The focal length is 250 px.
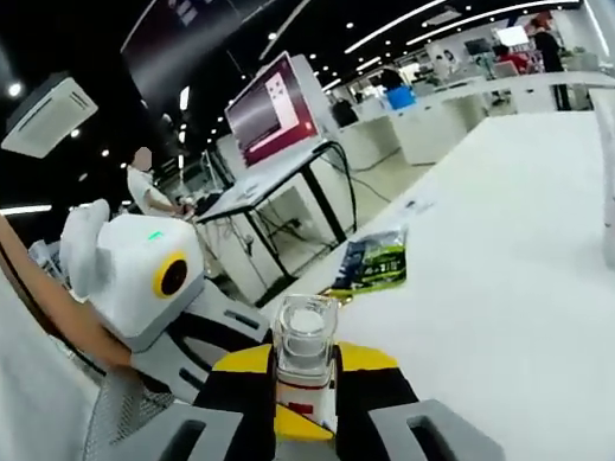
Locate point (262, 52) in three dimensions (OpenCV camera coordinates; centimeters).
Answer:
(-78.7, -317.7, 360.0)

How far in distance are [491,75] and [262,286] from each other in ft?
17.504

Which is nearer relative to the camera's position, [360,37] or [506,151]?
[506,151]

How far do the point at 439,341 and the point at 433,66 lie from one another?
6096 mm

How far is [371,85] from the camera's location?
4792 mm

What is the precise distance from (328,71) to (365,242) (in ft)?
18.098

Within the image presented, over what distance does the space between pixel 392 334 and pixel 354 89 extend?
224.28 inches

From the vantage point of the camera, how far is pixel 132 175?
1871mm

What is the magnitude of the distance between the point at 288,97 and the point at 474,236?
1.586 ft

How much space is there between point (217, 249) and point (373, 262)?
63.31 inches

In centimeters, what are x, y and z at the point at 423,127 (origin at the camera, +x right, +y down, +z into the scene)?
(130.6, -116.7, 244.0)

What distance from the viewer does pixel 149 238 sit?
0.363ft

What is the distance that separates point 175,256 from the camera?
11.6 cm

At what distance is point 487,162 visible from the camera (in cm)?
47.4

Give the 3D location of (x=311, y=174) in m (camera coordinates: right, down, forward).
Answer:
(0.011, -0.169, 0.748)

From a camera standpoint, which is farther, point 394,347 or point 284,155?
point 284,155

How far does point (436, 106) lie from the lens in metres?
2.160

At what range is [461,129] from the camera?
7.426ft

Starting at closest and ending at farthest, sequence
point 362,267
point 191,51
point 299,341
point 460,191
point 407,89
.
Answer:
point 299,341, point 362,267, point 460,191, point 191,51, point 407,89

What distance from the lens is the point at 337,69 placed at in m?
4.682

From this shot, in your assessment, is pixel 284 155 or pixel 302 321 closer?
pixel 302 321

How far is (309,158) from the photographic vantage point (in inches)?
19.56

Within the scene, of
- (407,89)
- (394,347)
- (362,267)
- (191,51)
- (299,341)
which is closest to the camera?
(299,341)
